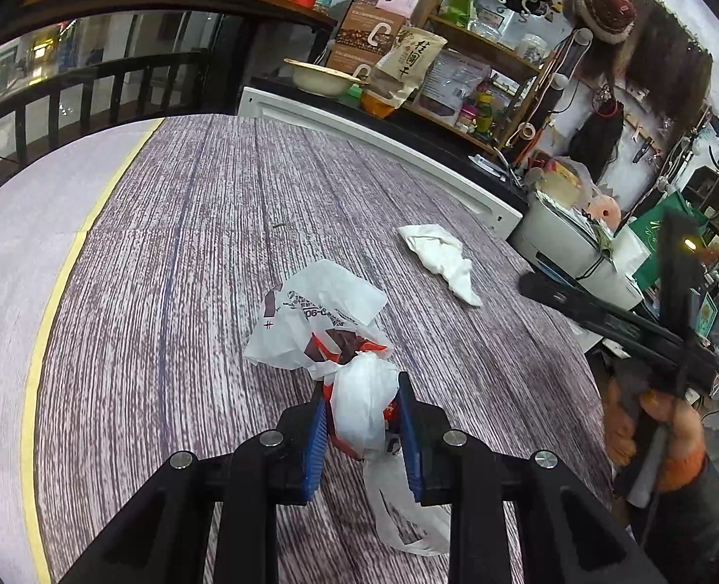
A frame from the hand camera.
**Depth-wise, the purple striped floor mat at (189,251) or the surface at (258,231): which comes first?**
The purple striped floor mat at (189,251) is nearer.

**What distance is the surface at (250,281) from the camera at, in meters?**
0.204 meters.

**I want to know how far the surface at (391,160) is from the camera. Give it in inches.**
I'd estimate 20.2 inches.

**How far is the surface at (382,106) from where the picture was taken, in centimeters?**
I'd say 62.6 centimeters.

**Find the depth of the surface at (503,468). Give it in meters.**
The depth is 0.062 meters.

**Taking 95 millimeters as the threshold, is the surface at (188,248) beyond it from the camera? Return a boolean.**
true

